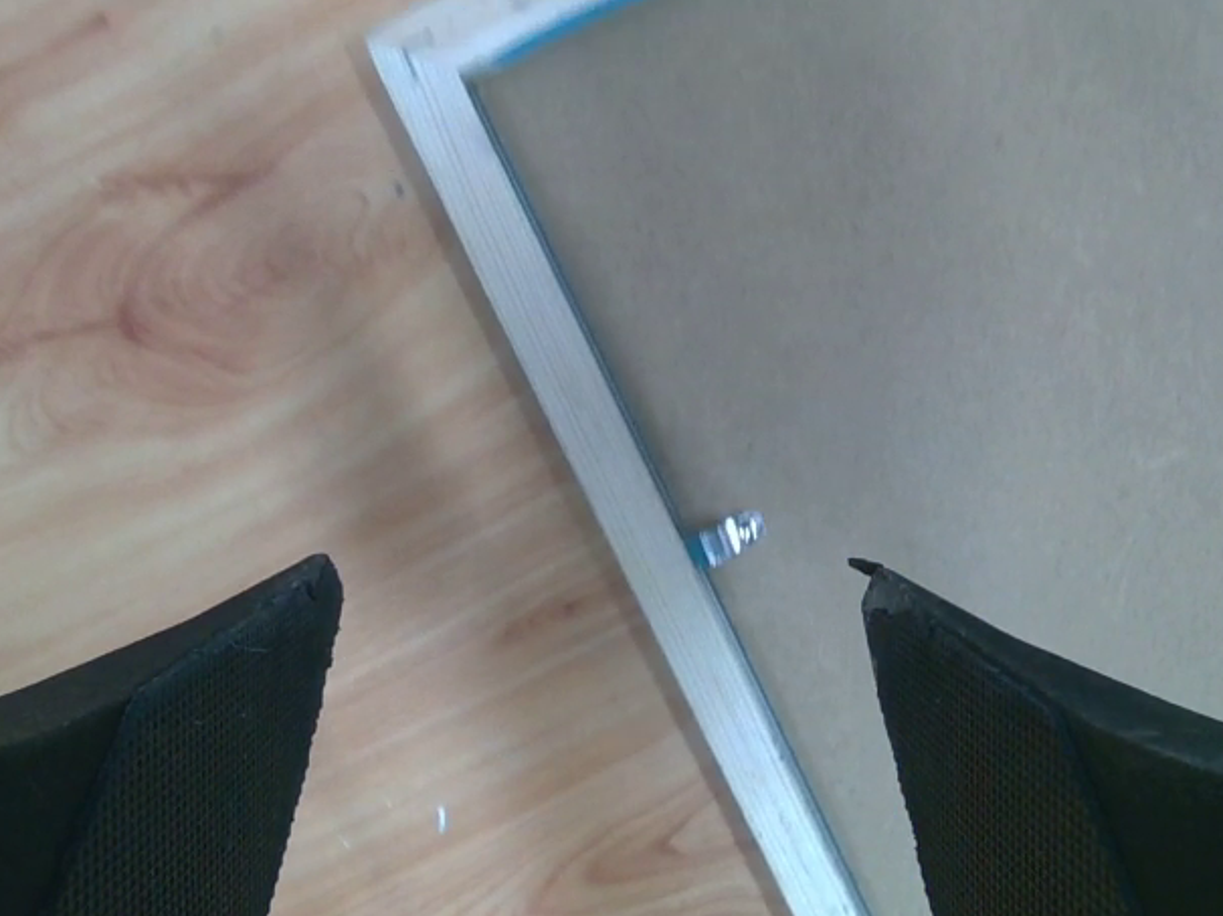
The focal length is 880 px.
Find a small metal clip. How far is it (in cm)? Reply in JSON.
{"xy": [732, 534], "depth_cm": 20.0}
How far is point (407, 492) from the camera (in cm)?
20.6
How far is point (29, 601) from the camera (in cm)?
20.7
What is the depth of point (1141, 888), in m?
0.073
